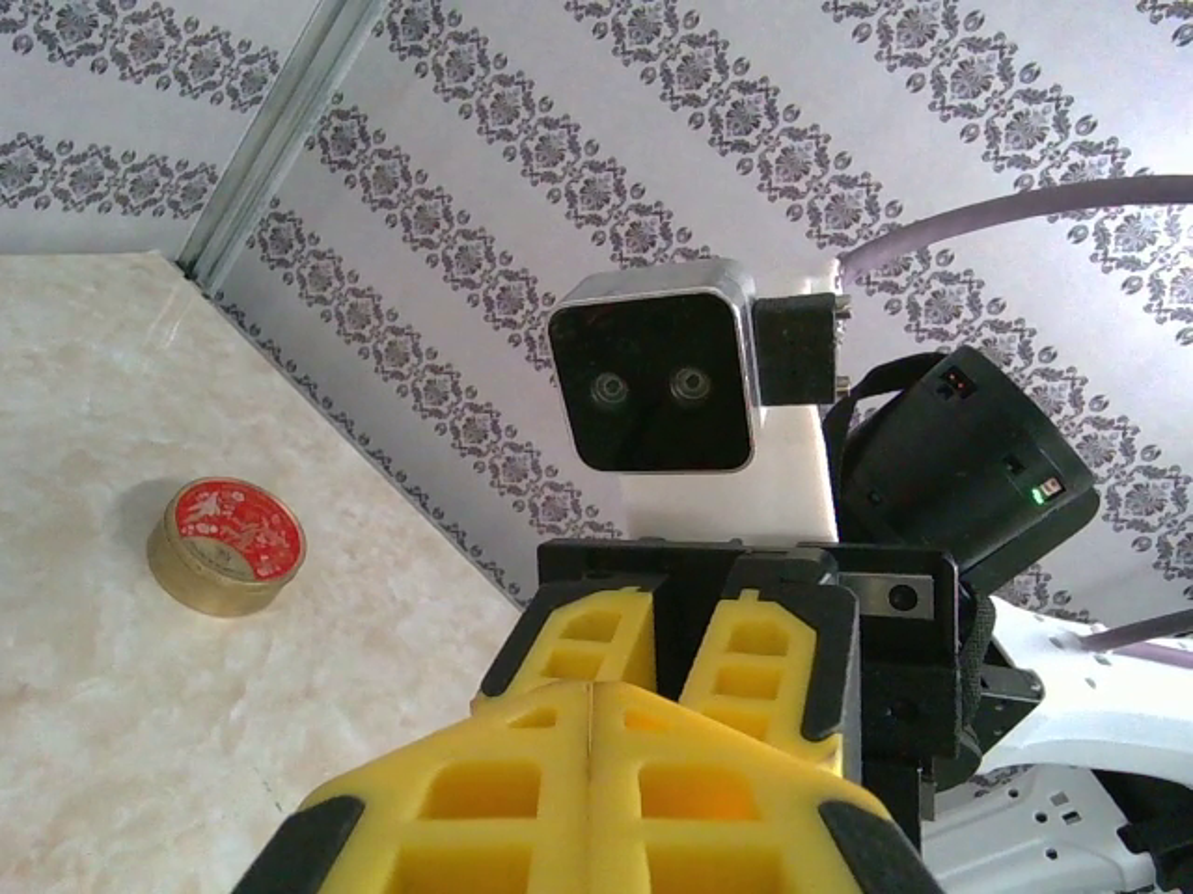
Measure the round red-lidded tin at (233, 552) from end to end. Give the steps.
True span ≈ 9.2 cm
Endpoints: (165, 514), (287, 582)
Span in the image = √((287 - 165)² + (582 - 514)²) = 140 px
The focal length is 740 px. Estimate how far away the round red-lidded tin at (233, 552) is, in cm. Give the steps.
Distance from the camera = focal length × true span / span in the image = 740 × 9.2 / 140 = 48.6 cm
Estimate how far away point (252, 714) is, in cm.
47.1
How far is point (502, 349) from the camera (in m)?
0.76
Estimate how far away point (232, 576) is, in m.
0.49
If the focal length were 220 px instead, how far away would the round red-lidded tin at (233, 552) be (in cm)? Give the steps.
Distance from the camera = focal length × true span / span in the image = 220 × 9.2 / 140 = 14.5 cm
